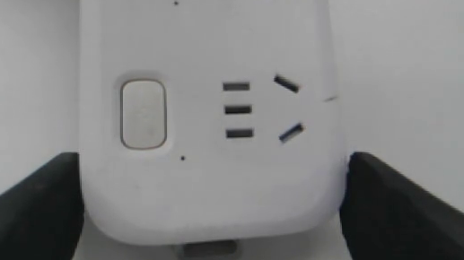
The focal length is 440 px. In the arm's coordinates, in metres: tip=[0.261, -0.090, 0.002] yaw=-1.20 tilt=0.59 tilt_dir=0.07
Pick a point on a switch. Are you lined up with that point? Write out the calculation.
Switch: pixel (143, 96)
Going straight down, the gripper lands at: (218, 202)
Gap right in the picture ≈ -0.022 m
Gap up in the picture ≈ 0.027 m
Picture right, in the arm's axes = (cos(yaw), sin(yaw)) = (cos(-1.20), sin(-1.20)) = (0.362, -0.932)
Picture up, in the arm's axes = (-sin(yaw), cos(yaw)) = (0.932, 0.362)
Move = gap right · picture right + gap up · picture up = -0.022 · (0.362, -0.932) + 0.027 · (0.932, 0.362) = (0.017, 0.030) m
New position = tip + move = (0.261, -0.090) + (0.017, 0.030) = (0.278, -0.060) m
Distance to move = √(0.017² + 0.030²) = 0.034 m
Lined up (within 0.02 m)? 0.034 ≥ 0.02, so no
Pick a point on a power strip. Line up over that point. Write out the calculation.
Power strip: pixel (212, 135)
Going straight down, the gripper lands at: (218, 202)
Gap right in the picture ≈ -0.004 m
Gap up in the picture ≈ 0.017 m
Picture right, in the arm's axes = (cos(yaw), sin(yaw)) = (cos(-1.20), sin(-1.20)) = (0.362, -0.932)
Picture up, in the arm's axes = (-sin(yaw), cos(yaw)) = (0.932, 0.362)
Move = gap right · picture right + gap up · picture up = -0.004 · (0.362, -0.932) + 0.017 · (0.932, 0.362) = (0.014, 0.010) m
New position = tip + move = (0.261, -0.090) + (0.014, 0.010) = (0.275, -0.080) m
Distance to move = √(0.014² + 0.010²) = 0.017 m
Lined up already (within 0.02 m)? 0.017 < 0.02, so yes
